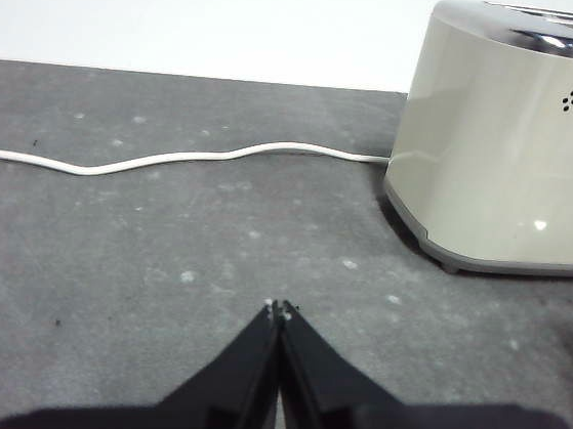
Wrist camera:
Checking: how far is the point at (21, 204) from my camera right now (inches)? 14.6 in.
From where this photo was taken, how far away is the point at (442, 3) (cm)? 36.5 cm.
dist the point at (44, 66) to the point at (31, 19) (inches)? 2.4 in.
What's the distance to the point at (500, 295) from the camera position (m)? 0.356 m.
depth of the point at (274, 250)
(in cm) 36.4 cm.
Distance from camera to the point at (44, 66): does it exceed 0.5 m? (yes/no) Yes.
